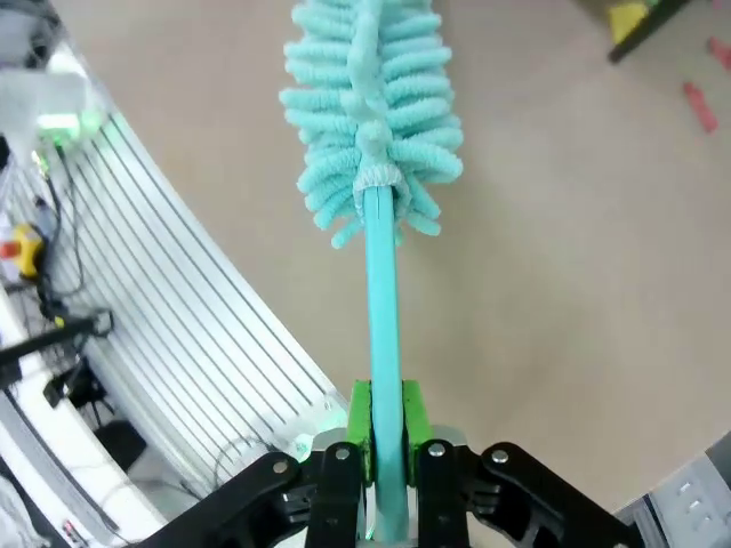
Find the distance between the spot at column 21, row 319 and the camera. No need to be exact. 65 cm
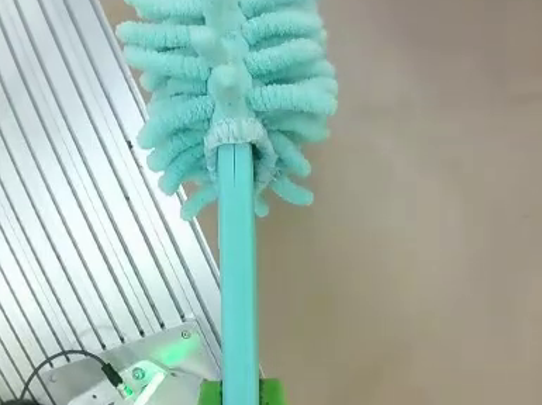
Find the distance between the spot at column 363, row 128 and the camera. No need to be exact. 42 cm
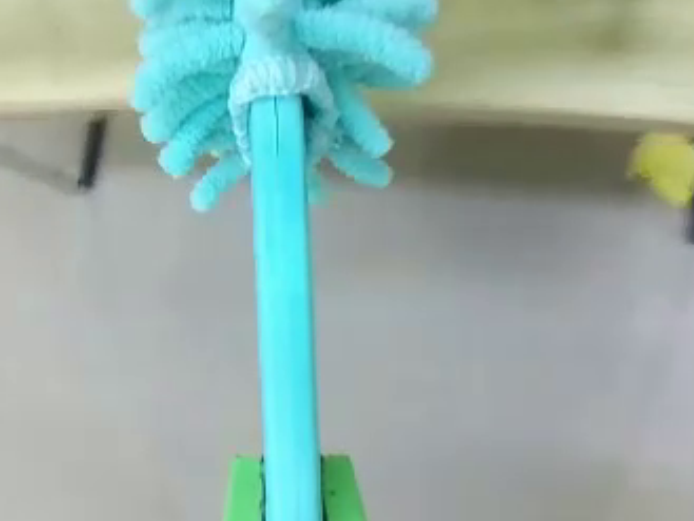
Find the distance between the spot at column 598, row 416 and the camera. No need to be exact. 38 cm
